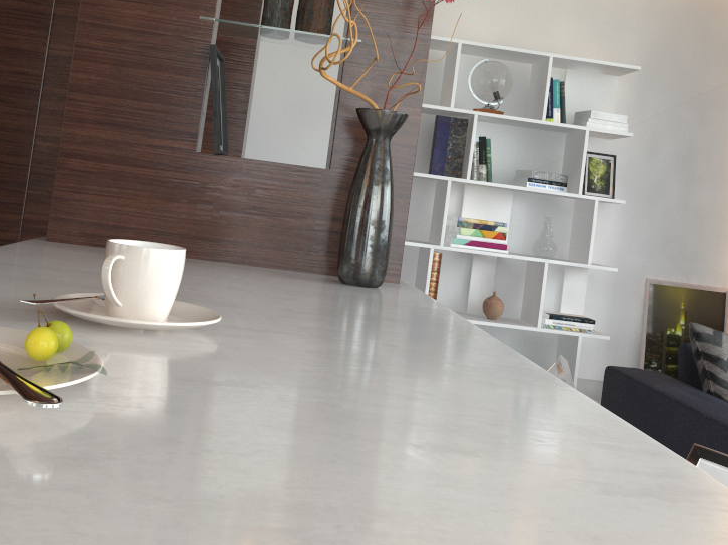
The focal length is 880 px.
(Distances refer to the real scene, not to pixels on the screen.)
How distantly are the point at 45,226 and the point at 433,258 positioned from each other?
2208mm

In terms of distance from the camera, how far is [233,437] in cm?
59

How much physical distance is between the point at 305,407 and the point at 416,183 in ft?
13.8

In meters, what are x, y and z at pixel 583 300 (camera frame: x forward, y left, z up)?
(4.98, -1.21, -0.15)

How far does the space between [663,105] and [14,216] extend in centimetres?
359

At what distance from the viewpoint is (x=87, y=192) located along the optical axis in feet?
5.83

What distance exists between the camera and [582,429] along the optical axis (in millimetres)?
754

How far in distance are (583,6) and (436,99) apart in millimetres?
1000

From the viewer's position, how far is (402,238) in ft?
6.11

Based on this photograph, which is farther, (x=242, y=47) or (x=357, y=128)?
(x=242, y=47)

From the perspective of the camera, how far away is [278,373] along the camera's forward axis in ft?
2.66

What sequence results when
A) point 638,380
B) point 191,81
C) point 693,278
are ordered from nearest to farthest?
point 191,81 < point 638,380 < point 693,278

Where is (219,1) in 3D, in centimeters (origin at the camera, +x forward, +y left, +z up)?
(181, 31, 57)

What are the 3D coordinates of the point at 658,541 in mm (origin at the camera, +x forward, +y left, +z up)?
(508, -160, -145)

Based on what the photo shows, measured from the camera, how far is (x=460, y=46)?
4487 millimetres

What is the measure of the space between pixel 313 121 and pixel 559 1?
1542mm

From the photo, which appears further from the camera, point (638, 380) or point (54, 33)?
point (54, 33)

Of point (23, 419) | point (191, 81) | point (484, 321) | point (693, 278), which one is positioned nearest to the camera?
point (23, 419)

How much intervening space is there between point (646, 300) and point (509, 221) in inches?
35.4

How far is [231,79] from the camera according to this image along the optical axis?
3000 millimetres

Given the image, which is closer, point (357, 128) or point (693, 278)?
point (357, 128)

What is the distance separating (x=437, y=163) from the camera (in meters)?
4.61

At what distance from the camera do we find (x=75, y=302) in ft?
3.22
